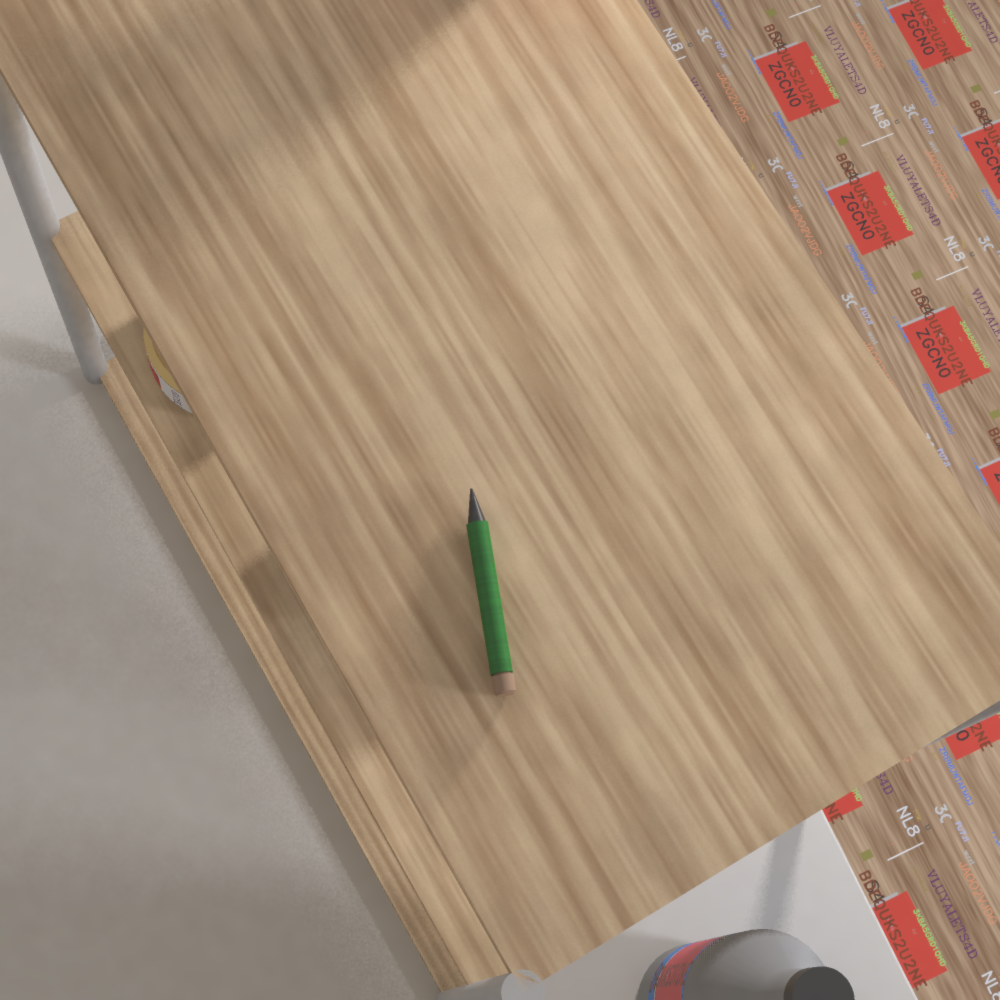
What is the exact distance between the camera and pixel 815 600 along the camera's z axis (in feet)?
2.392

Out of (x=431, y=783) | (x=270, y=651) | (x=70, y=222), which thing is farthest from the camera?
(x=270, y=651)

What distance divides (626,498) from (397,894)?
465mm

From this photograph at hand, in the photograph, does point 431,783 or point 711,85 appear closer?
point 431,783

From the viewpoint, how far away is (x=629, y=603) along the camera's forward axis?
72.1cm

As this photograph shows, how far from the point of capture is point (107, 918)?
3.604 ft

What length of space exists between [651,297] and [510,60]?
0.418 ft

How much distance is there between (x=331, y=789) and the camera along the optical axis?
1123 mm

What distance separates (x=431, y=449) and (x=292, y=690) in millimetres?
444

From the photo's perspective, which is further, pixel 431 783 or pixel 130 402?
pixel 130 402

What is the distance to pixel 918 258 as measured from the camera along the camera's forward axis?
2.189 metres

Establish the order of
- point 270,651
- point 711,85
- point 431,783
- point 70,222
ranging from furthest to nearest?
point 711,85
point 270,651
point 70,222
point 431,783

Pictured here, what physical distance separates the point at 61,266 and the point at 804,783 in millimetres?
544

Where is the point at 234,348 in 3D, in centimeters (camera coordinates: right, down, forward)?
(-11.1, -6.3, 73.7)

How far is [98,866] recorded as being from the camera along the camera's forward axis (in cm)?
110.7

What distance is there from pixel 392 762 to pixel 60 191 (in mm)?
680

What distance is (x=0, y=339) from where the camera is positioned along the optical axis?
119.9 centimetres

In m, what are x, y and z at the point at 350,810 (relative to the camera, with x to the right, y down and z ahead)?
(-0.095, 0.197, 1.120)

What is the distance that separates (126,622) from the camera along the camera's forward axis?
115.2cm

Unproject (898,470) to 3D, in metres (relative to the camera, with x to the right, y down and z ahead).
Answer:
(0.169, -0.013, 0.749)

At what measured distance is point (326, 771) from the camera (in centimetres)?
112.6

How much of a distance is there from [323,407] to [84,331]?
42.5 cm
